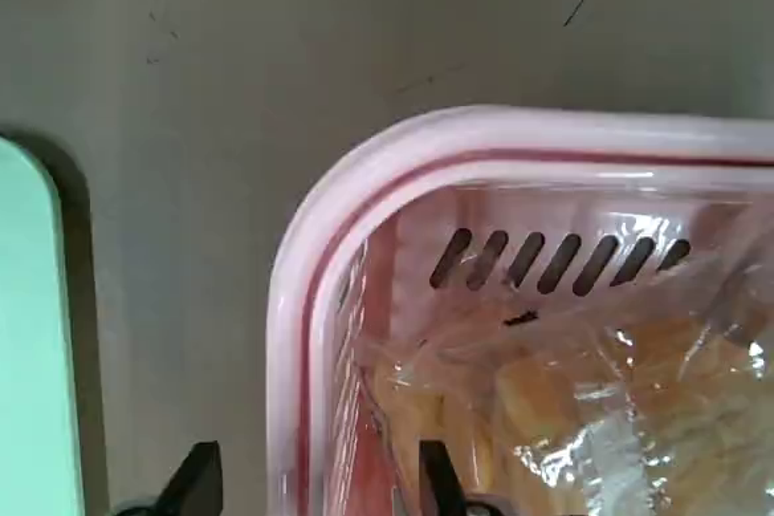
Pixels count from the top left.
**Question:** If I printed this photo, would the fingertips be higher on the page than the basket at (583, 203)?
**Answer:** no

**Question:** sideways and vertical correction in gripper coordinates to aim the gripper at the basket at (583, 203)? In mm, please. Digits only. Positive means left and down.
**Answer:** -121, -79

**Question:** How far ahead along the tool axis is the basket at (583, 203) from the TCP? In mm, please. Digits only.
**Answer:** 102

